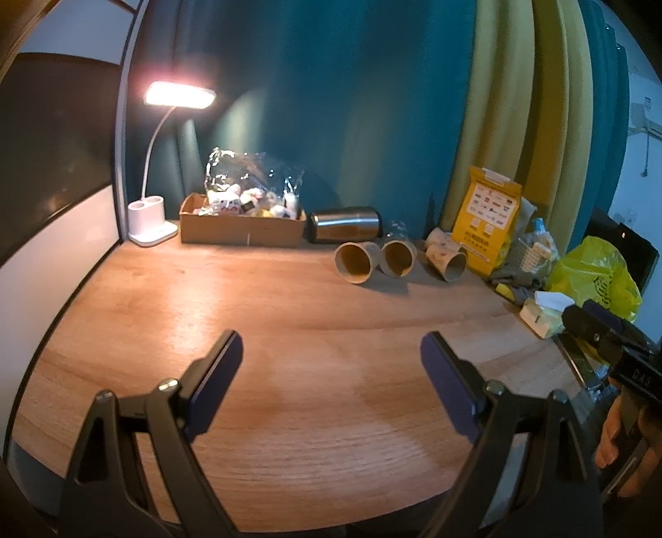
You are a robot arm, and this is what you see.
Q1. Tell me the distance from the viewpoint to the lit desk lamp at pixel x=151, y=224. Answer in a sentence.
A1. The lit desk lamp at pixel x=151, y=224 appears at a camera distance of 43.2 centimeters.

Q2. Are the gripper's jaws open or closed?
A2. Wide open

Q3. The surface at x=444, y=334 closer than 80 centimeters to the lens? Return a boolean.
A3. True

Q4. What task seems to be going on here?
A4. A gripper seems to be getting ready to handle items on the table, though nothing is held between its jaws yet.

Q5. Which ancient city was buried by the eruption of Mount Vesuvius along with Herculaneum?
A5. Pompeii was buried by the eruption in AD 79.

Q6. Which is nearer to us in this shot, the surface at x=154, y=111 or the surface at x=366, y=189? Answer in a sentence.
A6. Of the two, the surface at x=154, y=111 and the surface at x=366, y=189, the one nearest the camera is the surface at x=154, y=111.

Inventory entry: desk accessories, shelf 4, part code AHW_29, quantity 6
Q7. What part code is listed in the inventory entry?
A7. AHW_29

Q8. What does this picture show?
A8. A robot gripper's two dark jaws reach over a wooden table that holds a lamp, a cardboard box, some cups and various items, with blue and yellow curtains behind.

